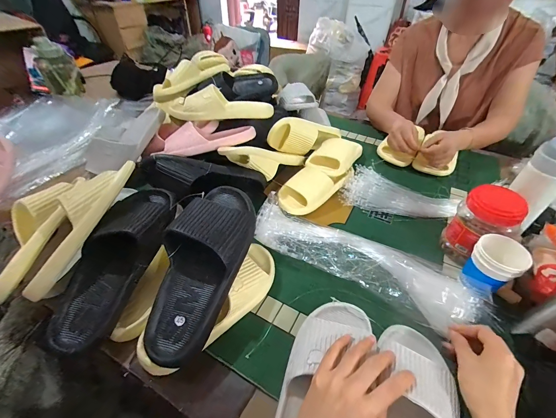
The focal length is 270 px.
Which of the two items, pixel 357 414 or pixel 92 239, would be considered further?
pixel 92 239

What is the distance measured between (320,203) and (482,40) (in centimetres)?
73.8

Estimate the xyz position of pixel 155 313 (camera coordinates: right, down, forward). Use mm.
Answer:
(-171, 146, 377)

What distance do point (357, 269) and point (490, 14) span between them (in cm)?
85.0

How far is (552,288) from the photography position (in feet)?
1.346

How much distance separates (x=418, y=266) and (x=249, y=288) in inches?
11.49

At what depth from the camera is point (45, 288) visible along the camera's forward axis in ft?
1.276

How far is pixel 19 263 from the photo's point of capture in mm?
452

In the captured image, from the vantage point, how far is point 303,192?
61.6 centimetres

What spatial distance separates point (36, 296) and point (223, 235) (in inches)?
10.87

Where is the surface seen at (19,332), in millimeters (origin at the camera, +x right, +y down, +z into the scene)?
(-428, 204, 446)

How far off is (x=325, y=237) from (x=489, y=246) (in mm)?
269

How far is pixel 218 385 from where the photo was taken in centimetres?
36.7

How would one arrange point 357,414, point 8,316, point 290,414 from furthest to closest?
point 8,316 > point 290,414 > point 357,414

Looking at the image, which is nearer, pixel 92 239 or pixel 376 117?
pixel 92 239

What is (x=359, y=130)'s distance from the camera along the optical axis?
3.647 ft

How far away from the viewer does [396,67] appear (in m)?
0.962

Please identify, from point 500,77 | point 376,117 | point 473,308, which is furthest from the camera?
point 376,117

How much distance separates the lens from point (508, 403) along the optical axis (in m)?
0.301

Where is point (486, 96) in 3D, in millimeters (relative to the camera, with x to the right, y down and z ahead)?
(672, -362, 869)

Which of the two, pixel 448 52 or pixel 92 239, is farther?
pixel 448 52

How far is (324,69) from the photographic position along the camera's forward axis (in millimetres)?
1492

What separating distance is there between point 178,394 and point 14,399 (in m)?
0.364
